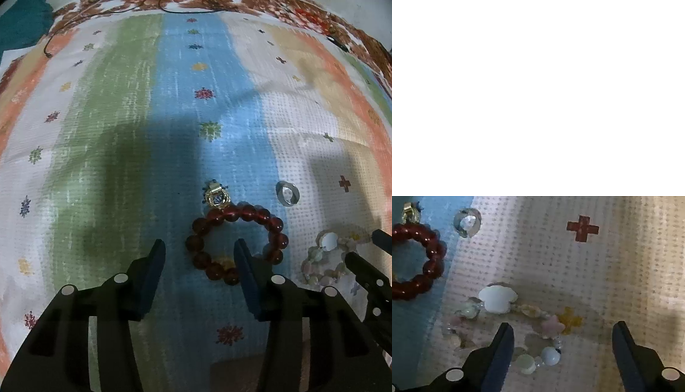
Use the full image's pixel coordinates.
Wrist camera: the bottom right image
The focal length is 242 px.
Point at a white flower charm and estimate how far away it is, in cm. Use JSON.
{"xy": [497, 300], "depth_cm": 13.9}
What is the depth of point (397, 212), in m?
0.165
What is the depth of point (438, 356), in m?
0.130
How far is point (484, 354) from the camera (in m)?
0.088
